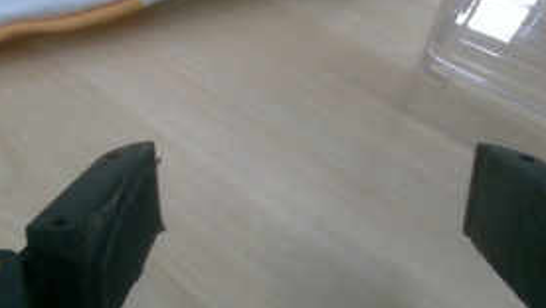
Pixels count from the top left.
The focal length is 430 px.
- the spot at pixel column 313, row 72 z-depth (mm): 174
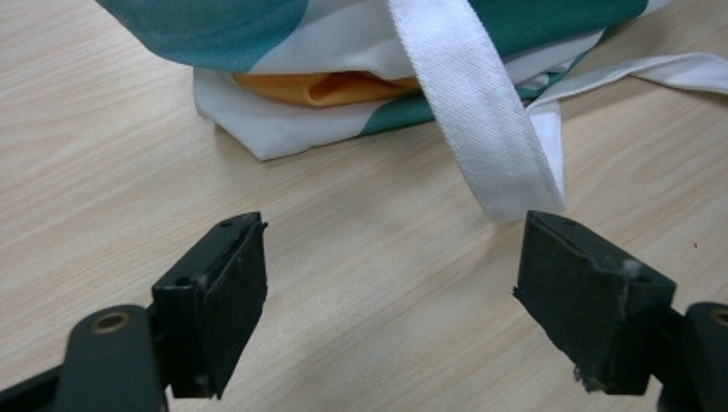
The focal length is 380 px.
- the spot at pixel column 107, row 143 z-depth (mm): 187
